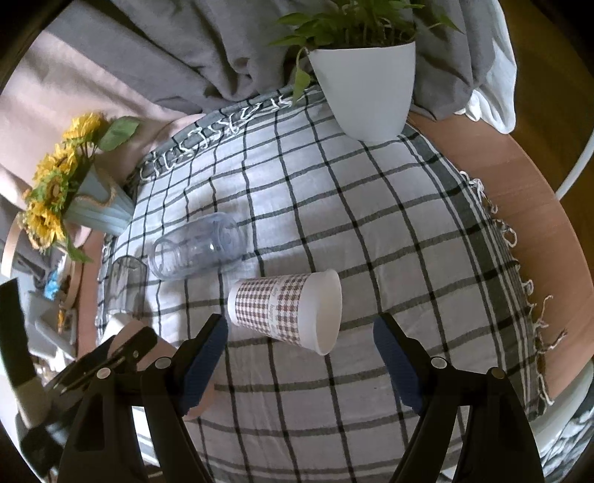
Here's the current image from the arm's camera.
Camera-to-houndstooth paper cup at pixel (286, 306) range?
(A) 7.7 cm
(B) 16.9 cm
(C) 36.9 cm
=> (B)
When you look at this picture and think about how far things are from the camera, which would you say is nearer, the spot at (408, 381) or the white plant pot at pixel (366, 88)?
(A) the spot at (408, 381)
(B) the white plant pot at pixel (366, 88)
=> (A)
More than 67 cm between the camera and the spot at (309, 210)?
(A) Yes
(B) No
=> (B)
For this image, determine the depth of the spot at (350, 135).
(A) 30.0 cm
(B) 20.9 cm
=> (A)
